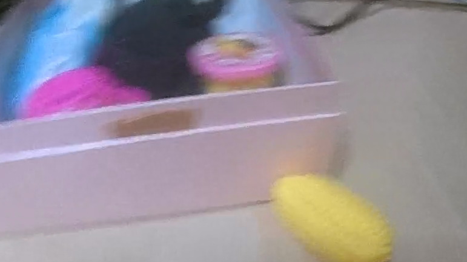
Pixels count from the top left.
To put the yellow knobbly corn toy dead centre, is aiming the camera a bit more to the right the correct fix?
Yes.
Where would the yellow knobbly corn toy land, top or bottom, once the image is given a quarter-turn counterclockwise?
Top.
